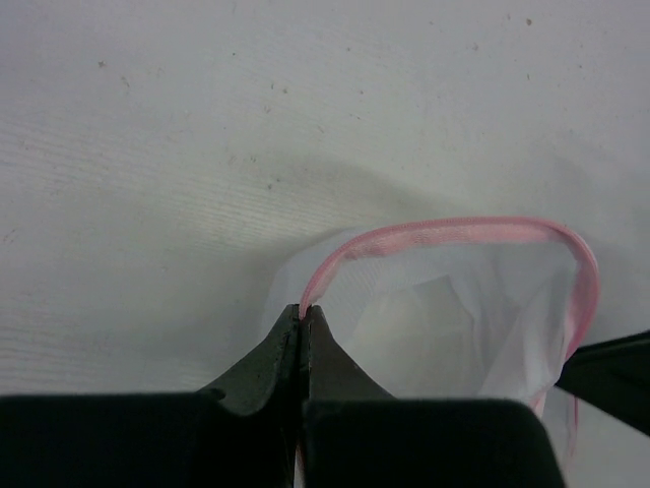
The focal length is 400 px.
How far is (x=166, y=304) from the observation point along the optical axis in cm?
20.1

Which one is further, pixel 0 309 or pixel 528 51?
pixel 528 51

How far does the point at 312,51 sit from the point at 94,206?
152 millimetres

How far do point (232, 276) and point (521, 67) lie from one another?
287 millimetres

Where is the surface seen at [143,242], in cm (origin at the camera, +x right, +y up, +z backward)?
(-9.4, 0.2, -19.7)

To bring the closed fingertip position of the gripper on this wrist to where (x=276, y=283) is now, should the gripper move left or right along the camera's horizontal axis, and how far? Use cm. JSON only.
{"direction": "left", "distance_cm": 2.3}

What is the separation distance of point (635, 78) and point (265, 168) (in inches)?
15.85

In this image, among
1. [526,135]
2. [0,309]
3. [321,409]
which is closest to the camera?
[321,409]

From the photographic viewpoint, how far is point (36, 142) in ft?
0.59

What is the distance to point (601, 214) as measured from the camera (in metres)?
0.36

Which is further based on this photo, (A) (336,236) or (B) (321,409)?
(A) (336,236)

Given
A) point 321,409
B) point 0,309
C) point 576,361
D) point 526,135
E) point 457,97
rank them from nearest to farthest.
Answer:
point 321,409
point 0,309
point 576,361
point 457,97
point 526,135

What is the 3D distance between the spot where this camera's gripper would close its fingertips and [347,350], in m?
0.10

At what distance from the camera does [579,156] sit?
0.35 meters

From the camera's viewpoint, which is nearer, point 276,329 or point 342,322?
point 276,329

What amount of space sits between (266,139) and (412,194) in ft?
0.34

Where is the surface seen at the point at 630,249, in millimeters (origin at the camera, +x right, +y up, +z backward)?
(291, -2, -381)

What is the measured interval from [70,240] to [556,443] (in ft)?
1.24

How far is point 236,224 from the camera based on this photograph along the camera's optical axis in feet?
0.71

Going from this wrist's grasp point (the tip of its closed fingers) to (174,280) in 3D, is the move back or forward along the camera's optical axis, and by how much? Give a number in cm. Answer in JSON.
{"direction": "forward", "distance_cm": 5.5}

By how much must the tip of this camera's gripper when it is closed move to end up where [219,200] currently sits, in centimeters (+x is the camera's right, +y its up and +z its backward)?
(-5.2, 4.9, -6.6)

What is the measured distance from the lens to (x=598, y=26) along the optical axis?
0.37m

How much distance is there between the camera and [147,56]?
20.1 centimetres

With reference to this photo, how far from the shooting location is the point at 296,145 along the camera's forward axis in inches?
9.22

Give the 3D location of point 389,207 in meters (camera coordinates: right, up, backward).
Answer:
(0.038, 0.026, -0.261)

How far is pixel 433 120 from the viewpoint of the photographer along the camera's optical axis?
0.28m

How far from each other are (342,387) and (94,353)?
16.1 cm
